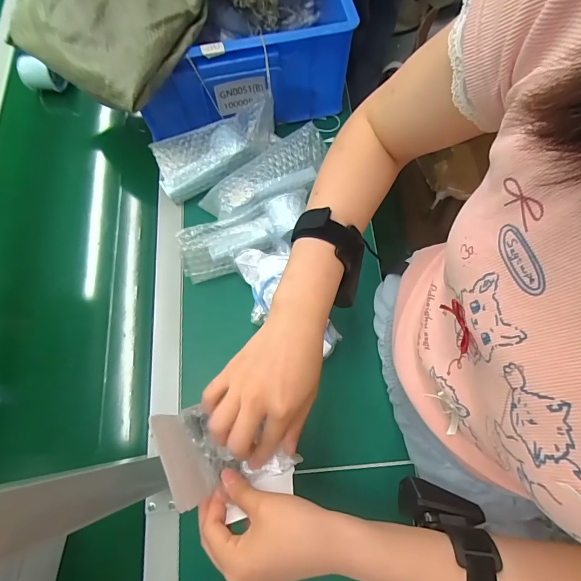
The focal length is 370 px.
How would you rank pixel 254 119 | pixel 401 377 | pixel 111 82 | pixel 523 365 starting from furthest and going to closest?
pixel 254 119 > pixel 111 82 > pixel 401 377 > pixel 523 365

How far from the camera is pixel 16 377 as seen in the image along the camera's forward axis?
2.858ft

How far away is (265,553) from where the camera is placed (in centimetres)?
25.2

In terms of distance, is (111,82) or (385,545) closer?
(385,545)

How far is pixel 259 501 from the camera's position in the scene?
0.279m

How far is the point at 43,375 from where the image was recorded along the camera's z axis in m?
0.908

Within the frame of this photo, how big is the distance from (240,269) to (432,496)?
13.97 inches

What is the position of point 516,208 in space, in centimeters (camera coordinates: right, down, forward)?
(11.5, -4.1, 18.8)

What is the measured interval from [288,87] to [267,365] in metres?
0.475

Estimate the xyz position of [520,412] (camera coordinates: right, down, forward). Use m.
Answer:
(0.122, 0.064, 0.196)

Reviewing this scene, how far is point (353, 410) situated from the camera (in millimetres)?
509

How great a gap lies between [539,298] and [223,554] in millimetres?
257

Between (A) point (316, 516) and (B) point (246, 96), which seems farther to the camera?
(B) point (246, 96)

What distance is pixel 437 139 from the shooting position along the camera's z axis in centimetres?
29.4

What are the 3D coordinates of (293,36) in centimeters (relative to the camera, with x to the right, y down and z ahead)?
(0.4, -34.2, 49.9)

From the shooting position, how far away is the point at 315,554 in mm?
254

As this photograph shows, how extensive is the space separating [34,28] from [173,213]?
27.6 centimetres

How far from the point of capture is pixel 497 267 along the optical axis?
0.661 ft

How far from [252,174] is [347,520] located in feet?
1.445

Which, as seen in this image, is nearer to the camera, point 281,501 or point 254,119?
point 281,501

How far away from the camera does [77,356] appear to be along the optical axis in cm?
95.9

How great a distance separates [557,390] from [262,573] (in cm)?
21.7

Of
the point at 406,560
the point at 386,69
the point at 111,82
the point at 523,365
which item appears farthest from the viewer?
the point at 386,69
